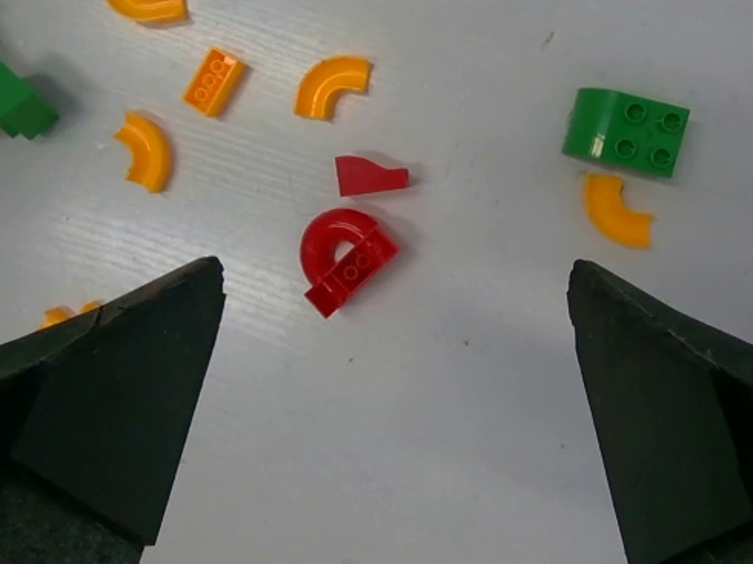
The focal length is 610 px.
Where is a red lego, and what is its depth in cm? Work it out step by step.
Location: (335, 278)
Opposite edges: (308, 225), (363, 283)
Size in pixels = √((363 - 308)² + (283 - 225)²) = 80 px
Physical size ≈ 3.9 cm
Depth = focal length · physical size / size in pixels = 610 · 3.9 / 80 = 29.7 cm
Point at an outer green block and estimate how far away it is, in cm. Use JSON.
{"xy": [19, 109], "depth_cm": 28.4}
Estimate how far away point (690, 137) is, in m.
0.280
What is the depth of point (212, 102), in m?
0.293
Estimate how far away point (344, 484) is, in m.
0.303
